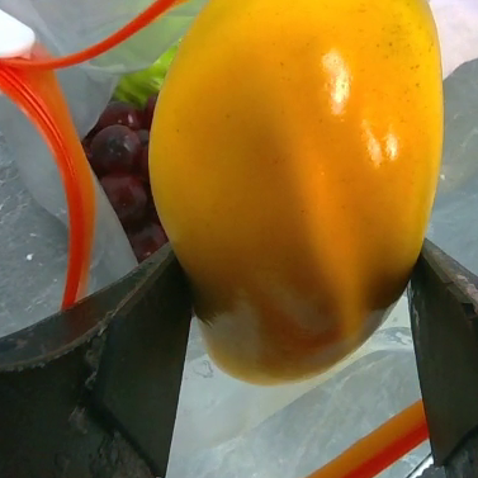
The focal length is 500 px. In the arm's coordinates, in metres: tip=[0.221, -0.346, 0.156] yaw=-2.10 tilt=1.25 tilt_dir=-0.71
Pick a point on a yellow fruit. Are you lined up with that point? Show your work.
Yellow fruit: pixel (296, 146)
Going straight down, the gripper lands at: (300, 248)
Offset right in the picture ≈ -0.029 m
Offset up in the picture ≈ 0.006 m
Picture right, in the arm's axes = (cos(yaw), sin(yaw)) = (cos(-2.10), sin(-2.10)) = (-0.505, -0.863)
Picture up, in the arm's axes = (-sin(yaw), cos(yaw)) = (0.863, -0.505)
Move = offset right × picture right + offset up × picture up = -0.029 × (-0.505, -0.863) + 0.006 × (0.863, -0.505) = (0.020, 0.022) m
New position = tip + move = (0.221, -0.346) + (0.020, 0.022) = (0.241, -0.324) m
Length of the move = √(0.020² + 0.022²) = 0.030 m
Lined up (within 0.02 m)? 0.030 ≥ 0.02, so no
